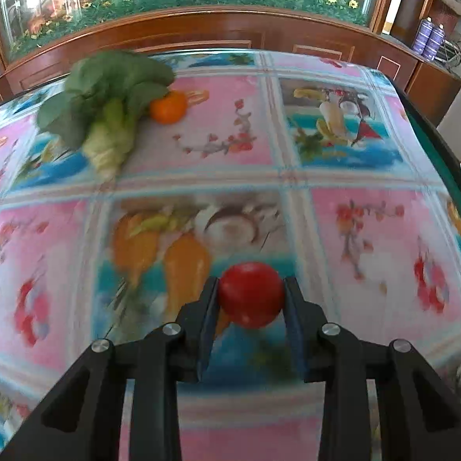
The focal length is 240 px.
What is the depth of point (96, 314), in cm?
11.2
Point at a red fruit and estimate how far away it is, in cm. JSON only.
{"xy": [249, 288], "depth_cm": 9.8}
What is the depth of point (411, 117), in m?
0.256
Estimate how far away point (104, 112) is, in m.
0.139
